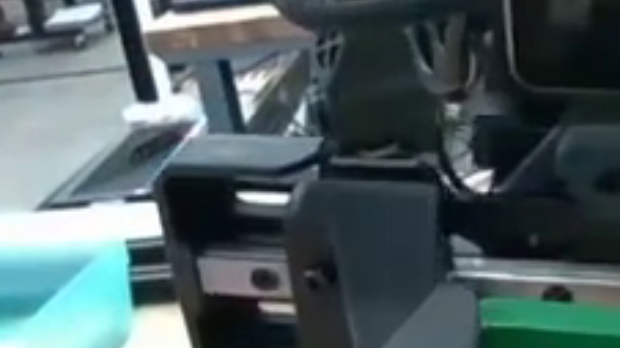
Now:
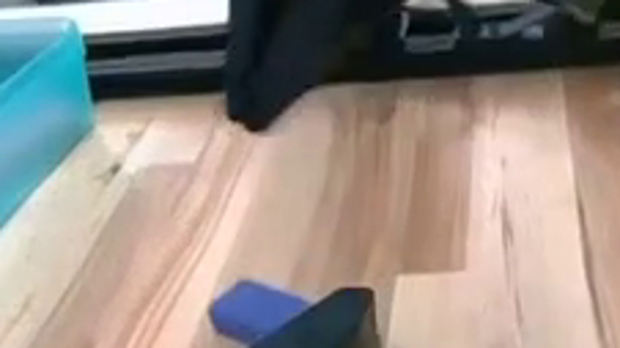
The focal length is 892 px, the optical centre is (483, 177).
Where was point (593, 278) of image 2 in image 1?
out of view
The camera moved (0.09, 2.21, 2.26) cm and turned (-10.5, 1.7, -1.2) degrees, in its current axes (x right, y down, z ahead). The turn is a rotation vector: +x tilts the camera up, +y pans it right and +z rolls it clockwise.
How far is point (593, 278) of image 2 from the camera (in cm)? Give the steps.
Match in image 1: out of view, so can't triangulate
Estimated depth ≈ 40.7 cm
